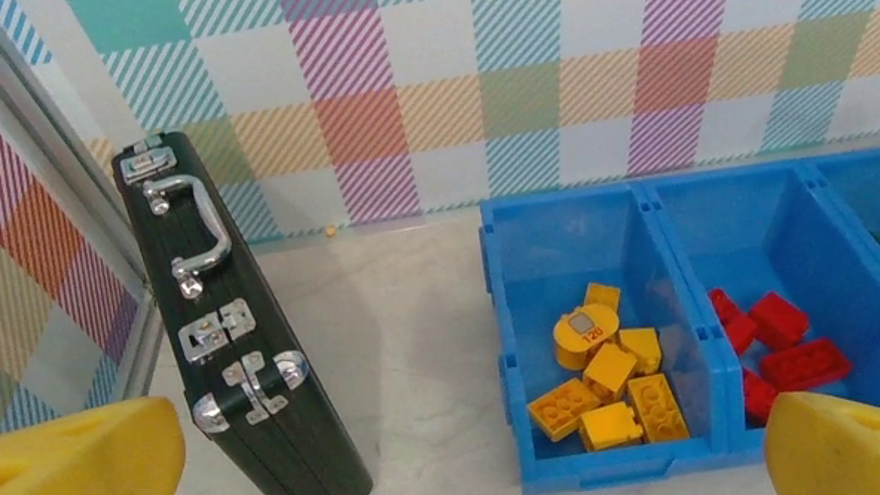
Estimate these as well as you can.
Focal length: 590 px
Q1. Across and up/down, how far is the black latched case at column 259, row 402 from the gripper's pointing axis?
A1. Left by 114 millimetres and down by 164 millimetres.

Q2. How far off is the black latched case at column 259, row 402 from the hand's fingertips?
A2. 264 millimetres.

